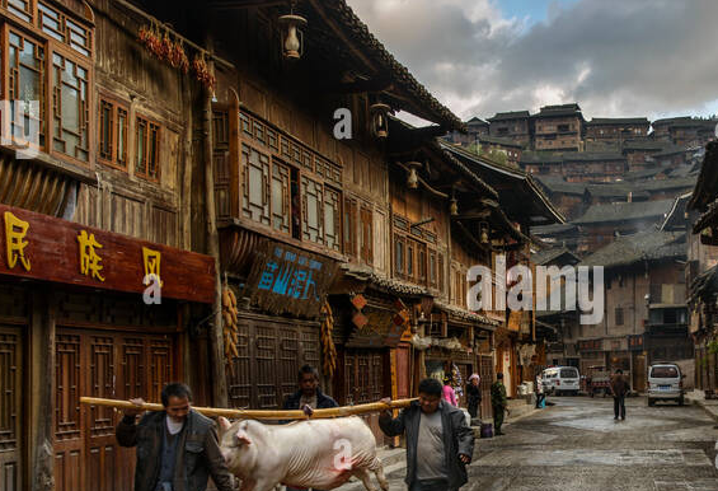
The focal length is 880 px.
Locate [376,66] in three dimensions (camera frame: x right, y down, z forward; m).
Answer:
(0.43, -3.37, 17.67)

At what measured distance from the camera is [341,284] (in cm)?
1831

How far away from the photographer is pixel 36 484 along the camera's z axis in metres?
10.1

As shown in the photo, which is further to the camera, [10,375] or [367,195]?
[367,195]

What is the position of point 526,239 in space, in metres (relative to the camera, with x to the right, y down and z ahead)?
(7.37, -0.28, 38.54)

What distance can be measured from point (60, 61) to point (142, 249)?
2248 mm

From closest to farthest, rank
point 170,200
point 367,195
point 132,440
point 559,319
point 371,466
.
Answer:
point 132,440
point 371,466
point 170,200
point 367,195
point 559,319

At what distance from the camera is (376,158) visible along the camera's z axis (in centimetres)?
2178

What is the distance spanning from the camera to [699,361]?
155ft

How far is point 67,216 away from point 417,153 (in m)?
13.4

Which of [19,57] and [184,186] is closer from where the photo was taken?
[19,57]

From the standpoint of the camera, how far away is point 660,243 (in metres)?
58.2

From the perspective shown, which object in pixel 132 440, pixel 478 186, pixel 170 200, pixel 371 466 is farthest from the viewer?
pixel 478 186

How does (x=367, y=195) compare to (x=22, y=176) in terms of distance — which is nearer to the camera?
(x=22, y=176)

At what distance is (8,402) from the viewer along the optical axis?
1006cm

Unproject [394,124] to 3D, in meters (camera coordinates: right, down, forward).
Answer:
(0.91, -2.78, 21.21)

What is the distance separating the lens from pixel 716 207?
19525mm

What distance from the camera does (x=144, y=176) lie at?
12764 mm

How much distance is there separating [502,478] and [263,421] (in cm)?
712

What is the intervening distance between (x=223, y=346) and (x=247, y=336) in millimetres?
1286

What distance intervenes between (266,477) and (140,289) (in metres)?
3.84

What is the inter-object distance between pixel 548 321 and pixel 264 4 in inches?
2049

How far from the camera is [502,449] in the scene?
2148 cm
